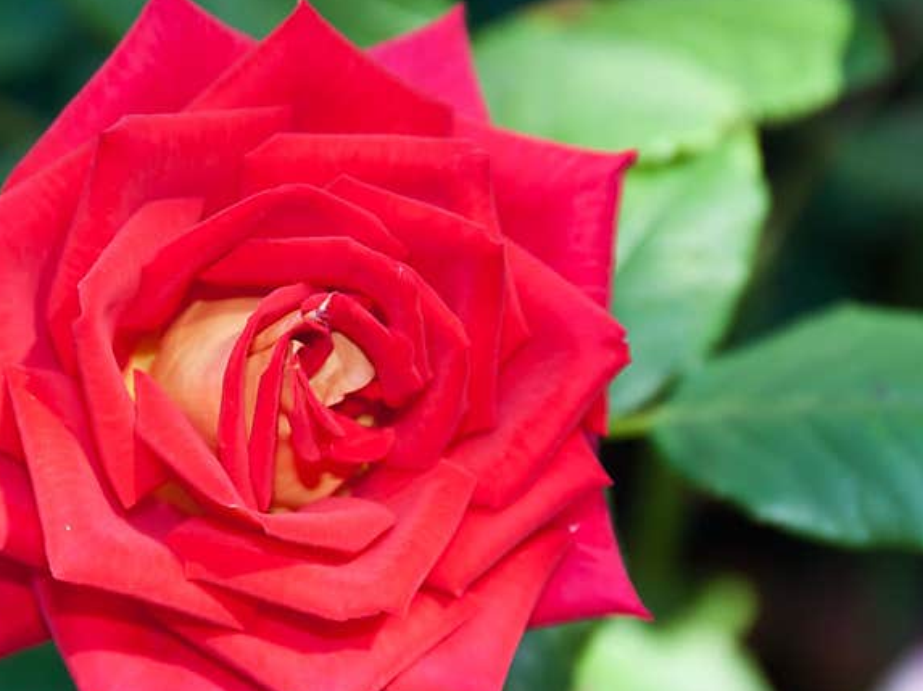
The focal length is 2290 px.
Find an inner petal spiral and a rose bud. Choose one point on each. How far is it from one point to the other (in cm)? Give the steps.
Inner petal spiral: pixel (285, 380), depth ≈ 26.1 cm
Rose bud: pixel (268, 398), depth ≈ 25.3 cm
Offset across the image ≈ 0.3 cm
Depth offset = 26.1 − 25.3 = 0.8 cm
Total distance = √(offset across the image² + depth offset²) = √(0.3² + 0.8²) = 0.9 cm
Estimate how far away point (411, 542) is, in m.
0.250
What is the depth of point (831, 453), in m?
0.309
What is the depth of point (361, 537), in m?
0.252
